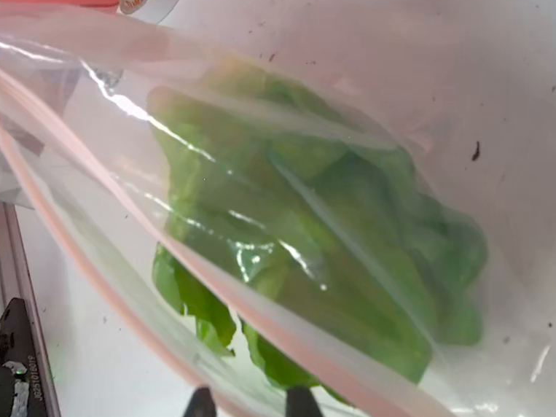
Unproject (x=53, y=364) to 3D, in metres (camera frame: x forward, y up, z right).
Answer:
(0.415, -0.118, -0.187)

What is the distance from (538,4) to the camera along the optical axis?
0.214 metres

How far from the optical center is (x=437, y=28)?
245mm

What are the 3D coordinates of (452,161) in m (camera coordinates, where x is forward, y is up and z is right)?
(0.224, 0.021, 0.077)

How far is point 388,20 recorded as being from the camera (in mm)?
267

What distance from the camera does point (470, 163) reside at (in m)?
0.218

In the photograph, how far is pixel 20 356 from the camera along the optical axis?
1.429 ft

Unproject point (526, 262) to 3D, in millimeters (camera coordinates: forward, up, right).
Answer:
(196, -18, 93)

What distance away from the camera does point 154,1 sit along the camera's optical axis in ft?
1.449

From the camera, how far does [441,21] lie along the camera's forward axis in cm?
24.4

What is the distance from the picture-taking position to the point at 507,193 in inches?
8.08

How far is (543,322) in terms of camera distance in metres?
0.188
